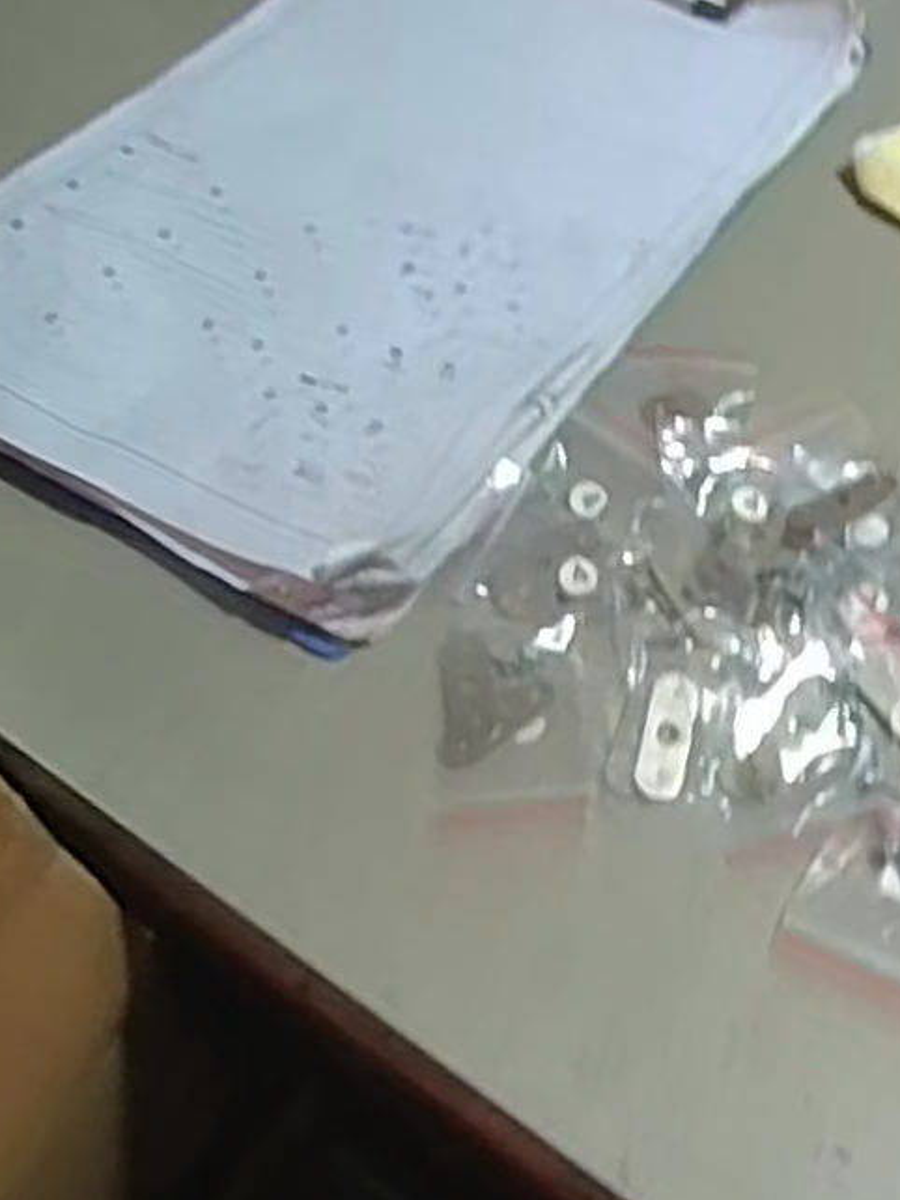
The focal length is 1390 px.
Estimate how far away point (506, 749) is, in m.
0.341
